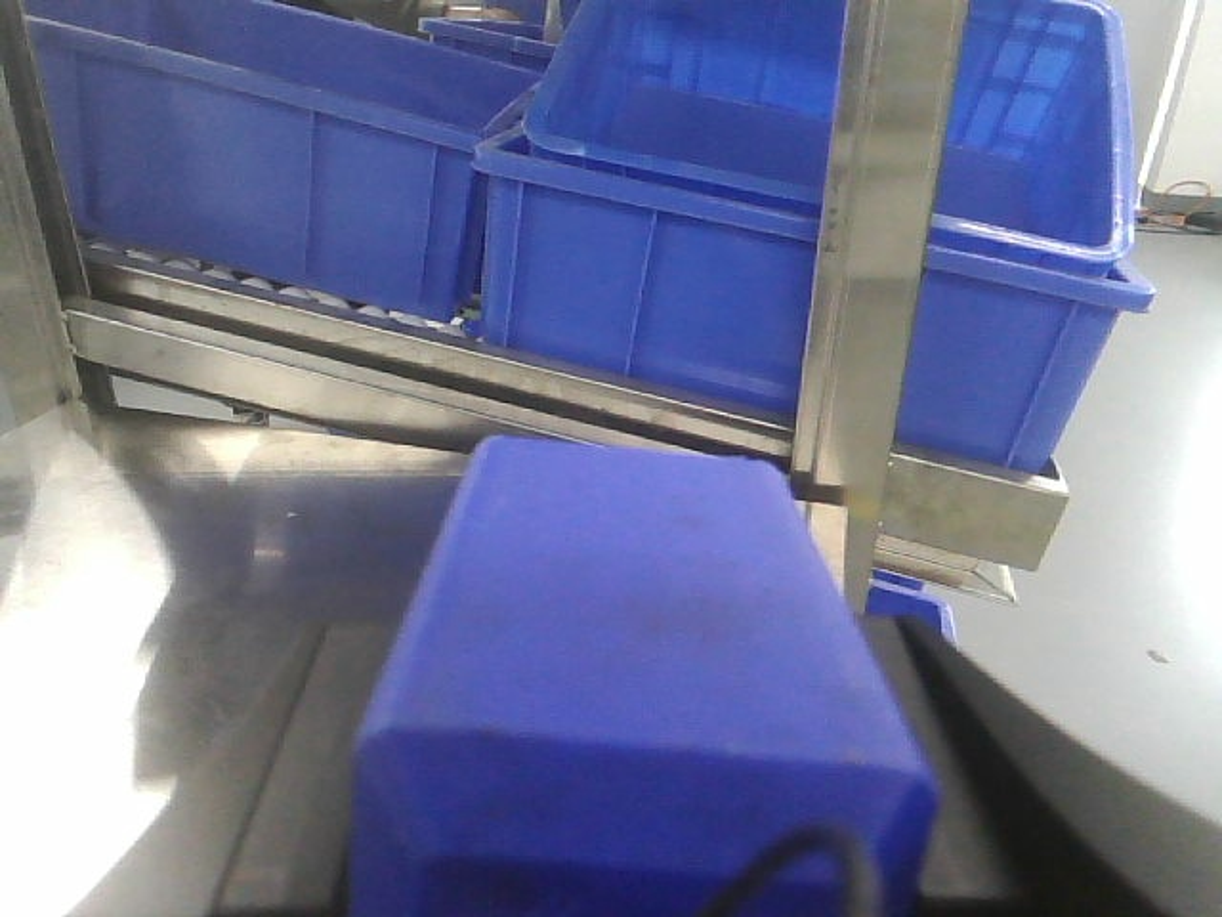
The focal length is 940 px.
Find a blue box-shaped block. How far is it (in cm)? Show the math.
Position in the image: (631, 688)
Edge pixels: (382, 678), (881, 678)
Span in the image = 881 - 382 = 499 px
True span: about 4.1 cm
Depth = focal length * true span / span in the image = 940 * 4.1 / 499 = 7.7 cm
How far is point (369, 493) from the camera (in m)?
0.643
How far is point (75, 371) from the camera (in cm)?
75.6
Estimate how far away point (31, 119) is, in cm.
68.4
